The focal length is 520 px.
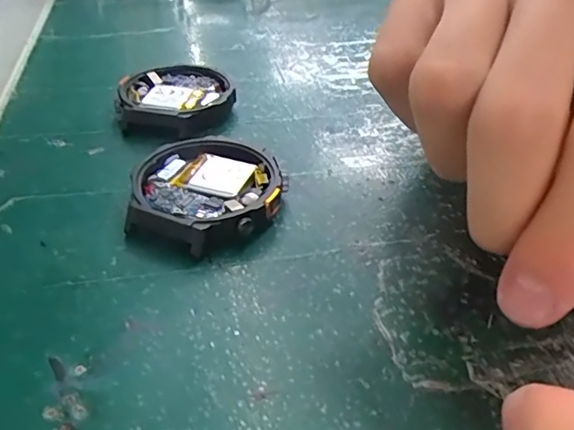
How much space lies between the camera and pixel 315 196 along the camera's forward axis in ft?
0.605

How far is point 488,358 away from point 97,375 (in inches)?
3.76

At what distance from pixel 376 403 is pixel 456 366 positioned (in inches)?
0.92

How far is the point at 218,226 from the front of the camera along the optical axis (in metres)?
0.155

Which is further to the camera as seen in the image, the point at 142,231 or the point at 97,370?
the point at 142,231

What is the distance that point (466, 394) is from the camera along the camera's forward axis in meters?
0.122

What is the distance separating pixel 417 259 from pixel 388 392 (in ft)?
0.157

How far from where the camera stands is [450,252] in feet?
0.529

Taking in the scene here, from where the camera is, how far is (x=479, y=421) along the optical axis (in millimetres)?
117

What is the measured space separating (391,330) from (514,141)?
58 millimetres

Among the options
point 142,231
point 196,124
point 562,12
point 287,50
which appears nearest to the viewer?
point 562,12

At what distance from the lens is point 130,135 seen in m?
0.210

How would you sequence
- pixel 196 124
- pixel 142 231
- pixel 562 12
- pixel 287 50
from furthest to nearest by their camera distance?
pixel 287 50 → pixel 196 124 → pixel 142 231 → pixel 562 12

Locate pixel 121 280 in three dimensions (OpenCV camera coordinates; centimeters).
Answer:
(-4.7, 1.9, 14.8)

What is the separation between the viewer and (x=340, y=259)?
158 millimetres

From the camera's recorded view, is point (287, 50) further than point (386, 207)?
Yes

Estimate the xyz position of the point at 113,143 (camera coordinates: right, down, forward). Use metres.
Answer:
(-0.069, -0.029, 0.208)

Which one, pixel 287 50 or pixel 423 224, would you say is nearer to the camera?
pixel 423 224

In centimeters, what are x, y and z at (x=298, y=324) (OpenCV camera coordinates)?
(0.3, 2.9, 13.7)

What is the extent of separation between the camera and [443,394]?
122mm

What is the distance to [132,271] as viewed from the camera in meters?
0.152

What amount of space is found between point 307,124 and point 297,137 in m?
0.011

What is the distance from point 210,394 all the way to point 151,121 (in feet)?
0.406
